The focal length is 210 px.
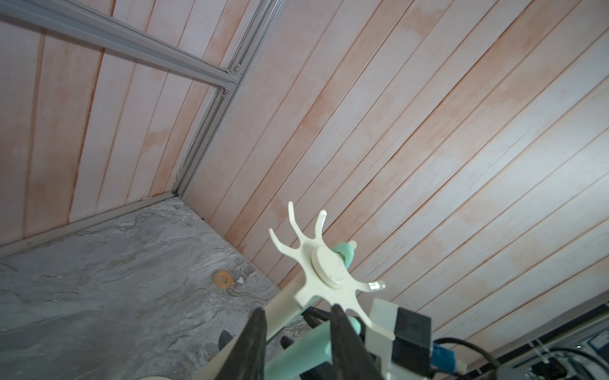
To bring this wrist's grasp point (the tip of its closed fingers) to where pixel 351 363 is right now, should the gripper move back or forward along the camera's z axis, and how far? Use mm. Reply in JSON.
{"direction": "back", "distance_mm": 29}

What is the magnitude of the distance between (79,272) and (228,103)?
18.25 inches

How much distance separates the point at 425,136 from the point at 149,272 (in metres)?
0.69

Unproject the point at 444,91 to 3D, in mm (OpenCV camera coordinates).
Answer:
(336, -223, 492)

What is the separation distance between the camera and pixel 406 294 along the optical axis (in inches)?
24.56

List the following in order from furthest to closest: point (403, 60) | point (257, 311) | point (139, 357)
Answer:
point (403, 60) → point (139, 357) → point (257, 311)

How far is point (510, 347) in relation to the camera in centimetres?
56.8

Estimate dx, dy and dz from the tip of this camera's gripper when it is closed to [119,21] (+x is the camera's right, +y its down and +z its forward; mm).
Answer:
(-254, -281, 206)

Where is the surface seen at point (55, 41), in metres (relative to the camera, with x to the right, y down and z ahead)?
(-0.307, -0.182, 0.269)

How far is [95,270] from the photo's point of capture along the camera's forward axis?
1.313ft

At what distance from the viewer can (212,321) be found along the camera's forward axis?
0.47m

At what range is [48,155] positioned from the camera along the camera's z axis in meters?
0.34

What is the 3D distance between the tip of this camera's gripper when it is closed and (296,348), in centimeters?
4.5

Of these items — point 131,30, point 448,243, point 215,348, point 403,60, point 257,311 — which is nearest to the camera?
point 257,311

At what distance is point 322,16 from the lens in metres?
0.51

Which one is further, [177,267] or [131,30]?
[177,267]

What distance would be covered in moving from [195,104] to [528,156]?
2.586 feet

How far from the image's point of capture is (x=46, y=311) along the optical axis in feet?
1.07

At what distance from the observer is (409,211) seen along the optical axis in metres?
0.57

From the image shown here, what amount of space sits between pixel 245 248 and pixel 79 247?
0.40 m

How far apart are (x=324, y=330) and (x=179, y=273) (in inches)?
19.28

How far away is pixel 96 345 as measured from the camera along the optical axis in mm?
334

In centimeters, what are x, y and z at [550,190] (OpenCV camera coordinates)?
(57.3, -0.8, 48.4)

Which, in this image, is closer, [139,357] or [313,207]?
[139,357]

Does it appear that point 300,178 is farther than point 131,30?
Yes

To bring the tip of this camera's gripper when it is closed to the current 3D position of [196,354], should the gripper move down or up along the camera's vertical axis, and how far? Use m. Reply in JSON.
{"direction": "down", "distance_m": 0.237}

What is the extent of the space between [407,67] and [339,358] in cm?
58.8
